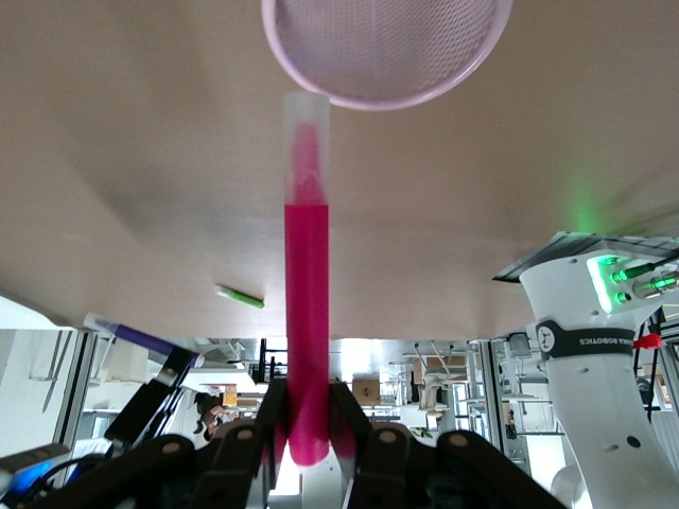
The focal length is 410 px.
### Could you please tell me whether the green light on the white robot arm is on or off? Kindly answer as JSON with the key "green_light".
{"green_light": "on"}

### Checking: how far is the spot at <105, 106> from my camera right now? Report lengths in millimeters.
323 mm

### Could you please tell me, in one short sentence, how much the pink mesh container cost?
I'm sorry, but the photo doesn't show what the pink mesh container cost.

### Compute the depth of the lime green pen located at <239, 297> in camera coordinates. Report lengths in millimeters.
787 mm

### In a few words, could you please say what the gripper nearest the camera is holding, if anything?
A bright pink marker

